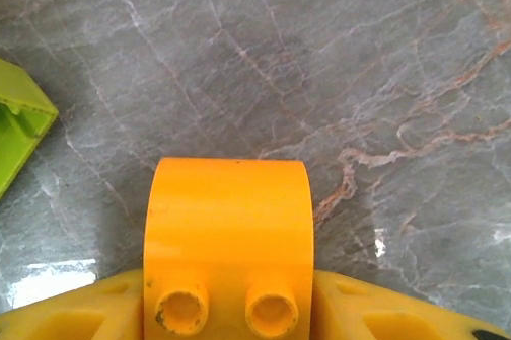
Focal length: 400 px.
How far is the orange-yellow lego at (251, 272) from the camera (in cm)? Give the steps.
Actual size ~ 3.1 cm
Edge pixels: (144, 272), (311, 272)
Apparent size = 311 - 144 = 167 px
Distance from the camera = focal length * actual size / apparent size = 400 * 3.1 / 167 = 7.4 cm
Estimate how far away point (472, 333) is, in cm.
6.3
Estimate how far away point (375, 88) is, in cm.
8.7
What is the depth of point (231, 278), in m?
0.074
